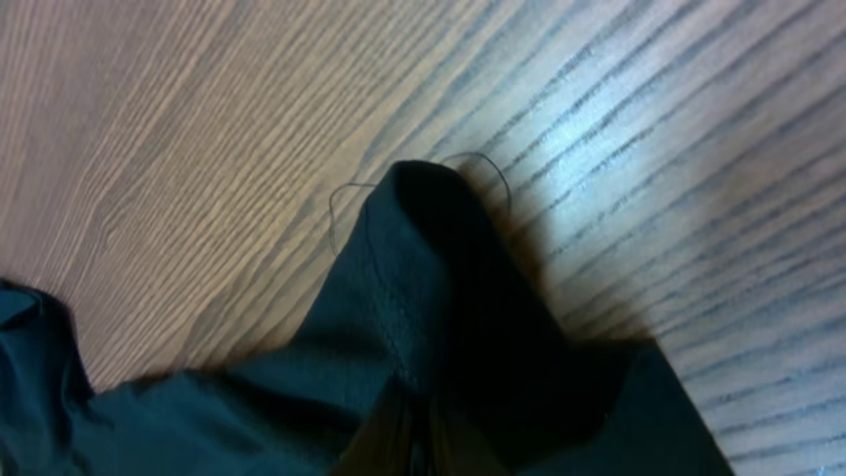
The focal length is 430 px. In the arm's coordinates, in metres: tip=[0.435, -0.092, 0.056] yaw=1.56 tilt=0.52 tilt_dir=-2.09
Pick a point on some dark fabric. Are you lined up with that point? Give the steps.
Dark fabric: pixel (430, 381)
Where the gripper would land: (492, 315)
Offset right in the image: about 0.006 m (measured in the arm's xy plane; from this camera angle, the point appears left of the landing spot)
Offset up in the image: about 0.009 m (measured in the arm's xy plane; from this camera angle, the point appears below the landing spot)
Image right, in the arm's axes = (cos(yaw), sin(yaw)) = (cos(1.56), sin(1.56)) = (0.011, 1.000)
Image up, in the arm's axes = (-sin(yaw), cos(yaw)) = (-1.000, 0.011)
Move = offset right * image right + offset up * image up = 0.006 * (0.011, 1.000) + 0.009 * (-1.000, 0.011) = (-0.009, 0.006) m
Target = tip + move = (0.435, -0.092) + (-0.009, 0.006) = (0.426, -0.086) m
Length of the move = sqrt((-0.009)^2 + 0.006^2) = 0.011 m
Lined up (within 0.02 m)? 0.011 < 0.02, so yes
